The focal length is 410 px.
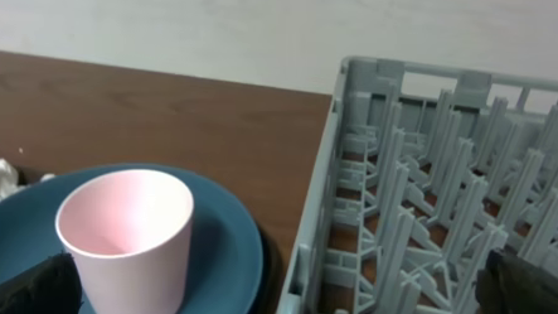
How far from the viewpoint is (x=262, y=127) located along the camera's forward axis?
1.695ft

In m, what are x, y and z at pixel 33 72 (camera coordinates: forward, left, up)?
(0.615, 0.379, 0.130)

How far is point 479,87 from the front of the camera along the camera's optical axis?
0.45 metres

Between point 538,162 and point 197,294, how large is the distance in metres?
0.28

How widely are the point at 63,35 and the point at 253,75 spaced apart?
322 mm

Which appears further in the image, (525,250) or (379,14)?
(379,14)

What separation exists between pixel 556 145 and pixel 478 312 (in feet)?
0.86

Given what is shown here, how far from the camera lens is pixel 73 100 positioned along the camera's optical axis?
0.55m

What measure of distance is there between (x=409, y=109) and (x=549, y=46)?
0.22 m

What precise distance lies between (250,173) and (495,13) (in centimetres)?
37.4

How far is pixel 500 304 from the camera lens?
0.08 metres

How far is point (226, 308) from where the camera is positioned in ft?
0.91

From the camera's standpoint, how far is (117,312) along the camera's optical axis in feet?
0.79

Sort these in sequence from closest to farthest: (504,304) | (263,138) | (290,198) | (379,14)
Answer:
1. (504,304)
2. (290,198)
3. (263,138)
4. (379,14)

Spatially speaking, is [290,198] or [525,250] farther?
[290,198]

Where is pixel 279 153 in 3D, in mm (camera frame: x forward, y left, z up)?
(467, 0, 5)

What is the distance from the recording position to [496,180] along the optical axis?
414 mm

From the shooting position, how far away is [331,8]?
0.55 meters

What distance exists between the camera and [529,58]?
53.4 cm

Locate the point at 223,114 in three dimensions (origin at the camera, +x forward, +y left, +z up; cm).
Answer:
(54.0, 7.4, 5.7)

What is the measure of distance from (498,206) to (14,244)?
419 millimetres

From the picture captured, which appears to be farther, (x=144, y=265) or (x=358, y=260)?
(x=358, y=260)

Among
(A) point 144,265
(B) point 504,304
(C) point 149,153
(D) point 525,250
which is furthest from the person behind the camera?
(C) point 149,153
